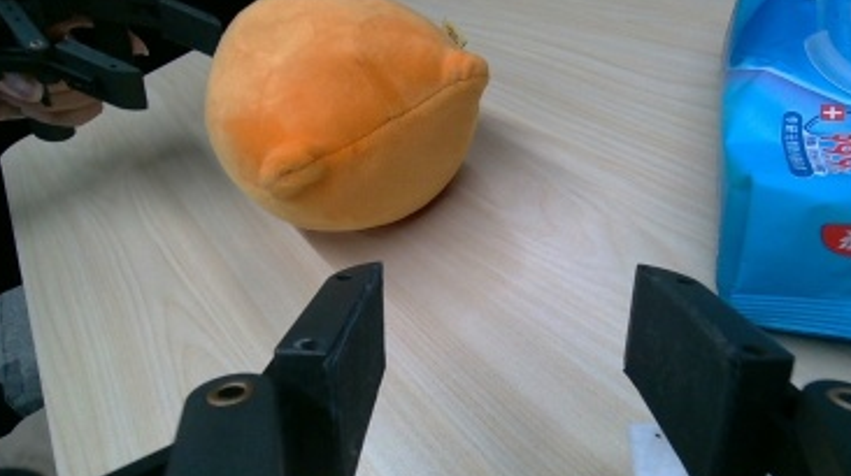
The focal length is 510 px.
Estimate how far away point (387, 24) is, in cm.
21.2
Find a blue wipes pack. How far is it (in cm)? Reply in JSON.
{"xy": [835, 94], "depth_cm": 16.9}
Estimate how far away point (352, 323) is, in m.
0.079
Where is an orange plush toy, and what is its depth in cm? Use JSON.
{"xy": [347, 82], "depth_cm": 20.3}
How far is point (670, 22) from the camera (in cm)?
34.0
